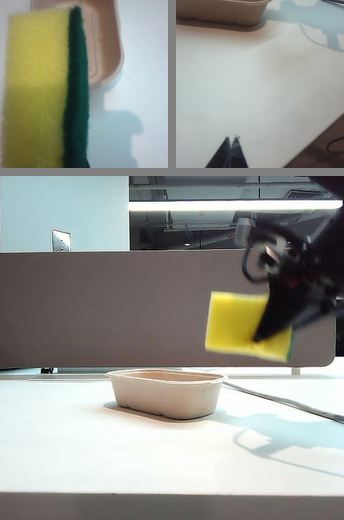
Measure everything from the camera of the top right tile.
**Question:** Forward gap along the gripper's axis between gripper tips and the box near (216, 0), in millimeters? Roughly is fine.
**Answer:** 215 millimetres.

**Question:** For the box near (216, 0), what's the left/right correction for the gripper, in millimeters? Roughly is fine.
**Answer:** Left by 41 millimetres.

**Question:** by how far is the box near (216, 0) above or below the gripper axis in the wrist cam image
Report lengths in millimeters. Roughly is fine.
**Answer:** Up by 45 millimetres.

